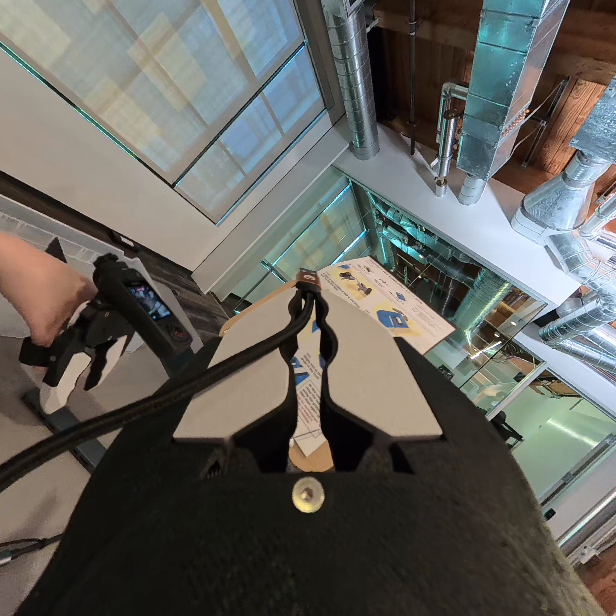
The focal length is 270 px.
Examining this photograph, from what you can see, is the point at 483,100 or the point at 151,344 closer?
the point at 151,344

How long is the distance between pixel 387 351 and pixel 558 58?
8.886 ft

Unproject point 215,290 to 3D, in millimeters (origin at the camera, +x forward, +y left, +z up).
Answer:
(3880, 1315, 243)

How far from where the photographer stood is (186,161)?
2807 millimetres

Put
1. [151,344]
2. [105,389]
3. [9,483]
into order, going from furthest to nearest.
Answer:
[105,389] > [151,344] > [9,483]

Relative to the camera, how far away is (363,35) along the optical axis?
224.8cm

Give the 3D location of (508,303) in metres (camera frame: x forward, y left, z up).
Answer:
(3.700, -2.792, 0.059)

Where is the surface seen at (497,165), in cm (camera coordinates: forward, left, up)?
(222.1, -158.0, 118.7)

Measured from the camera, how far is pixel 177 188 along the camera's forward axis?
293.1 centimetres

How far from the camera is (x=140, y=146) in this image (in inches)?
97.58

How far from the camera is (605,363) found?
8.675 ft

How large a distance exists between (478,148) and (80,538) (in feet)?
9.138

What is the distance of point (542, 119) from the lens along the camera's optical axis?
7.261 ft

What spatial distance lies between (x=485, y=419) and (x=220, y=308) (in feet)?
12.254

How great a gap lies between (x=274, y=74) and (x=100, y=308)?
347.1 centimetres

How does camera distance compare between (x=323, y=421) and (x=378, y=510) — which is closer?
(x=378, y=510)

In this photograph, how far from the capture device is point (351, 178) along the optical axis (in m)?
3.441

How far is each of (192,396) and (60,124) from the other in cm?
302.5

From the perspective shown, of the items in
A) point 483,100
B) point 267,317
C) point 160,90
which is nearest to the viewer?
point 267,317

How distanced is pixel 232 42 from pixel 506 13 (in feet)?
7.085

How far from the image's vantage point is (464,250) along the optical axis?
2714 mm

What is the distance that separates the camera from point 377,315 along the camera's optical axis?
0.557 metres

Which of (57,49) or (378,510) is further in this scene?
(57,49)
